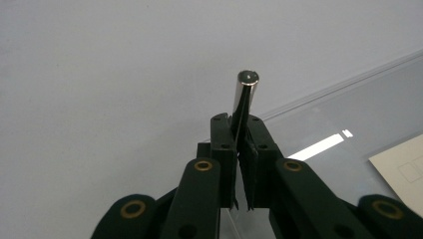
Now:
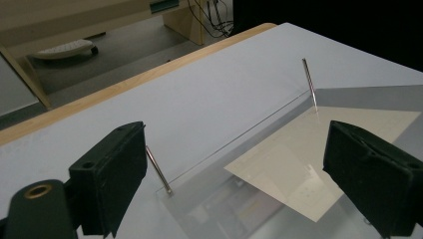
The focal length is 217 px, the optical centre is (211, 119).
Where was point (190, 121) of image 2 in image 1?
[275, 16]
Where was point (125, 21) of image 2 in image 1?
out of view
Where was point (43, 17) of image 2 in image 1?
out of view
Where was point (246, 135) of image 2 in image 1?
[394, 62]
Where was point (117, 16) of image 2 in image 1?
out of view
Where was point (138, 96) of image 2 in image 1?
out of view
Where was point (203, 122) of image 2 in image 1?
[300, 22]
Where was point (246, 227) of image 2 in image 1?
out of view
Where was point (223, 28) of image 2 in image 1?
out of view
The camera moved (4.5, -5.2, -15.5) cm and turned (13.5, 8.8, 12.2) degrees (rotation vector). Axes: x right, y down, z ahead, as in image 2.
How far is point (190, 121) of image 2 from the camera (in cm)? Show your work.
Same point in image 1: (275, 16)
Lens distortion: small
Corrected for the turn = (275, 16) rotated by (-13.5, -8.8, -12.2) degrees = (221, 68)
Disparity in y = 68 - 121 = -53 px
Pixels from centre = 68 - 119 = -51 px
Depth = (focal length * move down - pixels from centre * move ahead) / disparity = (217 * (-5.2) - (-51) * (-15.5)) / (-53) = (-1128.4 - 790.5) / (-53) = -1918.9 / (-53) = 36.2 cm
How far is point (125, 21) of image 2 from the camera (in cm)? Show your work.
Same point in image 1: out of view, so can't triangulate
Estimated depth ≈ 130.5 cm
